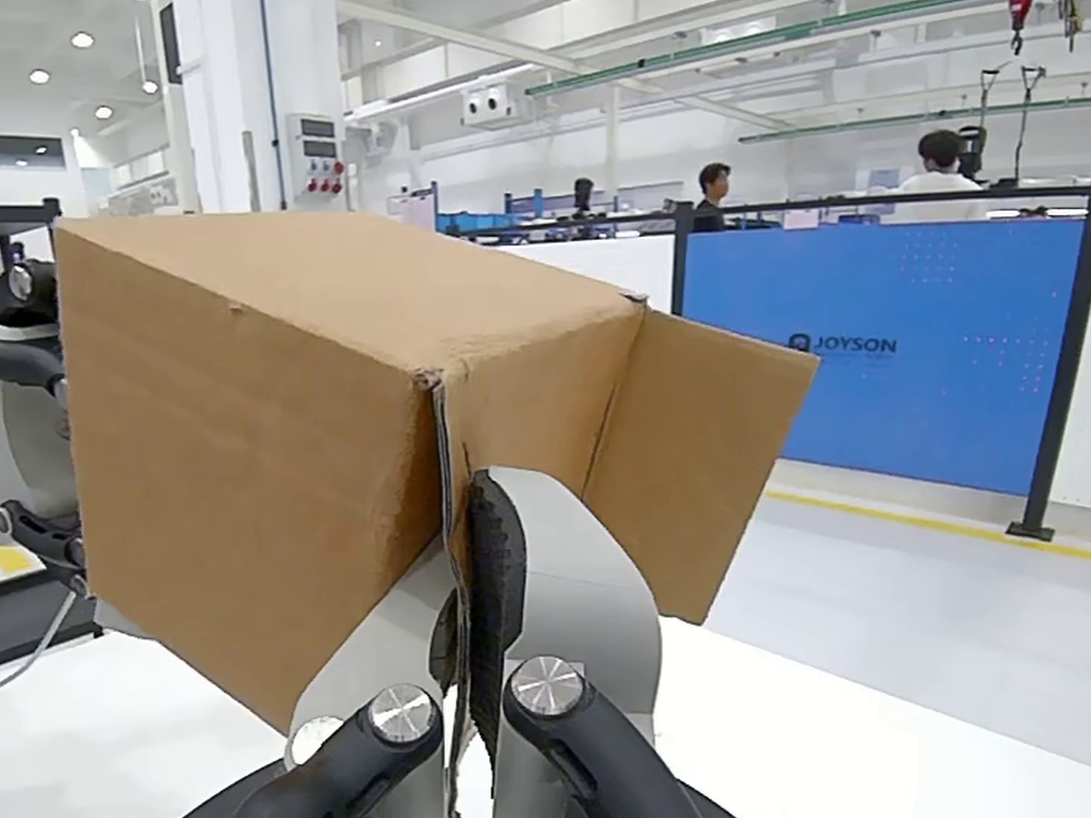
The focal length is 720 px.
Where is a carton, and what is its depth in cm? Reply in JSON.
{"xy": [243, 430], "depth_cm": 11.6}
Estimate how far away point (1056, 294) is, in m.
2.105
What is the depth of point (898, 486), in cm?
266.0
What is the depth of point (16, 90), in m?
5.523
